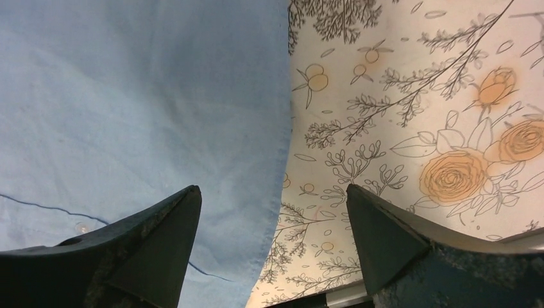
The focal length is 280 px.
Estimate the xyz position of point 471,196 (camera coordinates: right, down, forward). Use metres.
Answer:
(0.125, 0.025, 0.175)

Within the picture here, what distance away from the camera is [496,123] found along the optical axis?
152 mm

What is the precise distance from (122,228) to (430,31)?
15.8cm

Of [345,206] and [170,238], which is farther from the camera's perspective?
[345,206]

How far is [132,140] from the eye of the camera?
0.577 ft

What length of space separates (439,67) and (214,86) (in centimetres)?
11.9

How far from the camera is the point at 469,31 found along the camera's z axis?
13.3 cm

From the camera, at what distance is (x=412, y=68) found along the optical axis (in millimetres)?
143

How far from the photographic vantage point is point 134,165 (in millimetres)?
184

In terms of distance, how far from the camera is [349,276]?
22.0 cm

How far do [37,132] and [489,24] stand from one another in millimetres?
268

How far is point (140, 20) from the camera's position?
14.3 centimetres

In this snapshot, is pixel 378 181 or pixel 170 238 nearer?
pixel 170 238

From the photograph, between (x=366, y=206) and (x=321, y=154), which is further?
(x=321, y=154)

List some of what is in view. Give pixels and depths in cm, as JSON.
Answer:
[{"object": "shirt", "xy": [127, 96], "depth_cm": 16.3}]

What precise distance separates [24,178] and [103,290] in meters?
0.20

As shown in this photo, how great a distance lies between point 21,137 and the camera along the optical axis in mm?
184

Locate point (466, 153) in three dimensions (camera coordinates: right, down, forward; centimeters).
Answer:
(11.3, -0.2, 16.2)
